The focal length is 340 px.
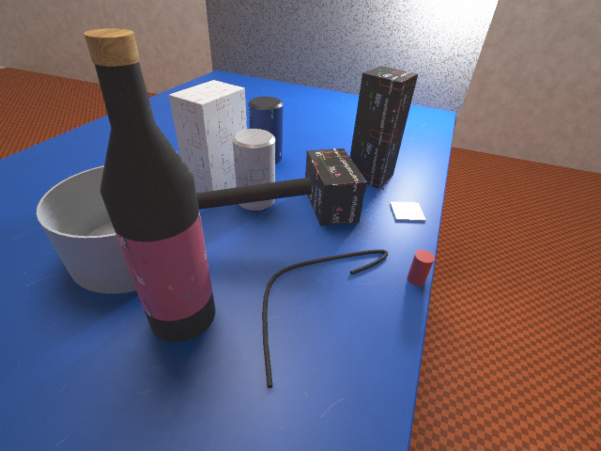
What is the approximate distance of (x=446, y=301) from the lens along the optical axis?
5.089ft

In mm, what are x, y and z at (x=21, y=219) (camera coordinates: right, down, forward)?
(-438, -10, 540)

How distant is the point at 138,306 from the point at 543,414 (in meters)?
1.389

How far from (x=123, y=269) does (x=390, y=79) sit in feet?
1.558

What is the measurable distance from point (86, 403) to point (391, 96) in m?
0.567

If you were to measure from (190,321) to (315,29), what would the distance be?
0.973 meters

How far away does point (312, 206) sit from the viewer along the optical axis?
1.977ft

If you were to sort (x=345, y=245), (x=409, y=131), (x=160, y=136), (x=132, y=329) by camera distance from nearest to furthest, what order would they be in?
(x=160, y=136), (x=132, y=329), (x=345, y=245), (x=409, y=131)

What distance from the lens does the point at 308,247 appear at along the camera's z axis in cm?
52.1

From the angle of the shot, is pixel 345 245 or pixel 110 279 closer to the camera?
pixel 110 279

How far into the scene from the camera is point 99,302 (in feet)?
1.393

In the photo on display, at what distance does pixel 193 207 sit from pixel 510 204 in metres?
2.377

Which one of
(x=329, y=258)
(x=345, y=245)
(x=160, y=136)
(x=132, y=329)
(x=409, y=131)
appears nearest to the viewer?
(x=160, y=136)

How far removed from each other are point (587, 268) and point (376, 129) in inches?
71.38

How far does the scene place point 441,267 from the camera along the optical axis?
172.0 centimetres

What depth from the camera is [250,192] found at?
436 millimetres

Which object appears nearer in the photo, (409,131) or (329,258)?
(329,258)

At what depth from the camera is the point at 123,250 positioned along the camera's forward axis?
0.312 m

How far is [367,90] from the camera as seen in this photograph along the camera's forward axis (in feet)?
1.904

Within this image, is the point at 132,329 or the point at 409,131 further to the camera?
the point at 409,131

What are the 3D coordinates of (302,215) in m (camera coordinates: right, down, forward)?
(0.004, -0.017, 0.583)

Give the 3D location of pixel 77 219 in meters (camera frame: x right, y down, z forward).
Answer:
(-0.317, -0.009, 0.490)

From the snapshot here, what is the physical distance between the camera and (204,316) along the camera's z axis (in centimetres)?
38.6
